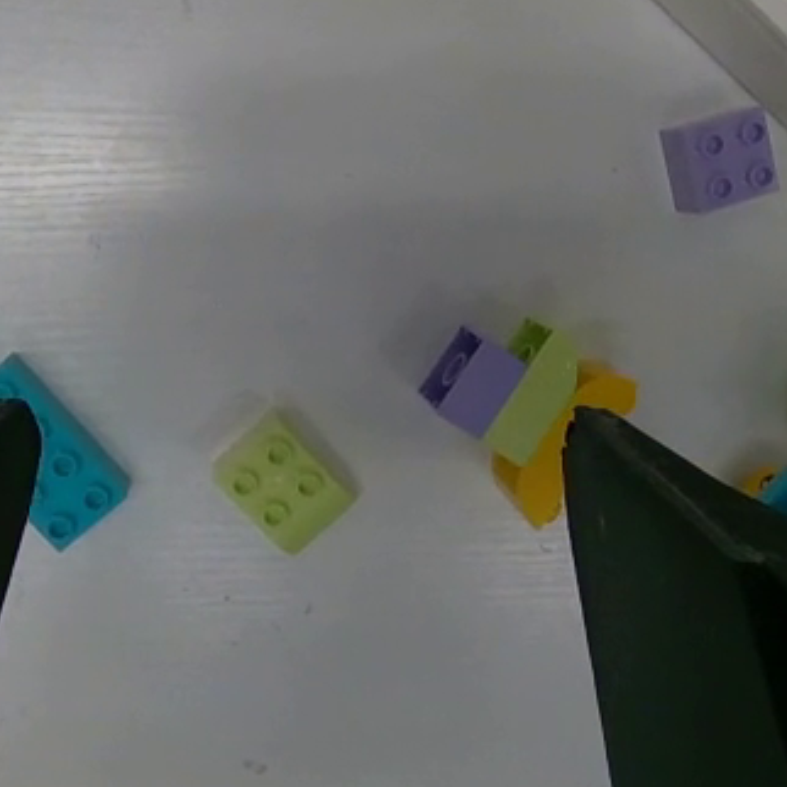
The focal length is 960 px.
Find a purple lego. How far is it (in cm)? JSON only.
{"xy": [722, 164], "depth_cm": 34.3}
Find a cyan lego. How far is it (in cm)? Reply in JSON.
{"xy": [81, 482], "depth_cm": 33.2}
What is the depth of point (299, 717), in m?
0.38
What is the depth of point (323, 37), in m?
0.34
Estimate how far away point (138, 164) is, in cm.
33.5
